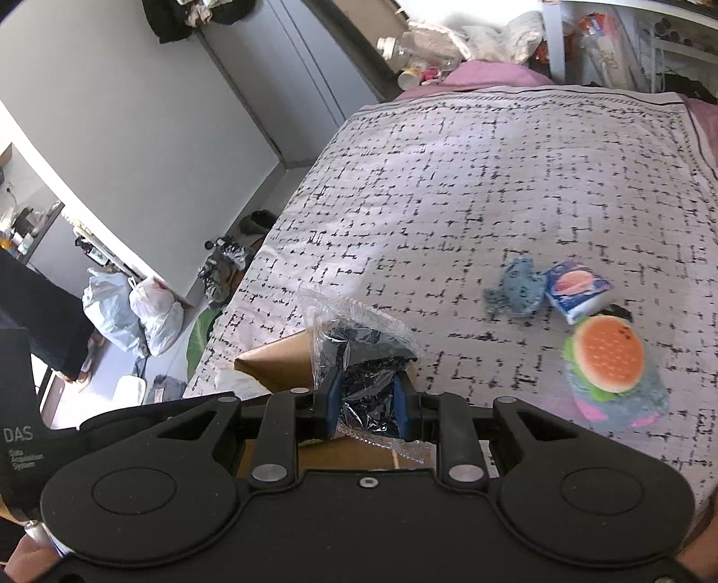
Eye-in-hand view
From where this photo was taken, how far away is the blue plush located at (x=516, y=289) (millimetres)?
301 mm.
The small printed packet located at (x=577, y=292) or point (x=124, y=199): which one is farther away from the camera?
Point (x=124, y=199).
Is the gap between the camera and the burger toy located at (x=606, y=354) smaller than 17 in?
Yes.
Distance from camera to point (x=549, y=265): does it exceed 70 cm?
No.
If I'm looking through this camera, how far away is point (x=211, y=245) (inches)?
54.4 in.
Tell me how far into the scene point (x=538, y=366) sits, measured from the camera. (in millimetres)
271 mm.
